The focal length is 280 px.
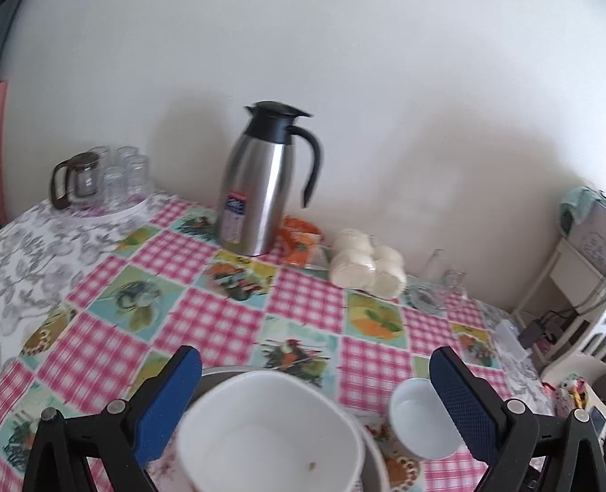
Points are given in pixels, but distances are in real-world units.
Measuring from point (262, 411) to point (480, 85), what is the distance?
692 mm

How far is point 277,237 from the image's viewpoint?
54.7 centimetres

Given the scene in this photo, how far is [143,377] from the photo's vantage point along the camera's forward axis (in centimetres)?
25.0

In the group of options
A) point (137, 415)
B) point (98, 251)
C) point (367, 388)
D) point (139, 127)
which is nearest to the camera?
point (137, 415)

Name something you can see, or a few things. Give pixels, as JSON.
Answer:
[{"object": "white red-rimmed bowl", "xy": [270, 457]}]

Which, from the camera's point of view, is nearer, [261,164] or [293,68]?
[261,164]

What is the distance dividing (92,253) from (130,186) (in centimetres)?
19.6

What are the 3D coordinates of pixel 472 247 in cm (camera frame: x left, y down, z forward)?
(-43.3, -0.4, 60.8)

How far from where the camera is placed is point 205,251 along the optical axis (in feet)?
1.579

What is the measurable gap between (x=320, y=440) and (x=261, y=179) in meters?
0.383

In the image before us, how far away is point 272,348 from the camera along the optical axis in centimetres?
34.6

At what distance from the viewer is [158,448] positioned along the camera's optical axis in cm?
5.9

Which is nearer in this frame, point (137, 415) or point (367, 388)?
point (137, 415)

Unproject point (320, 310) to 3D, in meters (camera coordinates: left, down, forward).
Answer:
(-0.028, 0.103, 0.435)

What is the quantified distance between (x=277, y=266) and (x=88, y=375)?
1.204ft

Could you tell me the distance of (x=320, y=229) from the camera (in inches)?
25.35

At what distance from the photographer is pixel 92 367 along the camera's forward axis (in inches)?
9.05

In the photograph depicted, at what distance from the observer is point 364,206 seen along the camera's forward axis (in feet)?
1.991
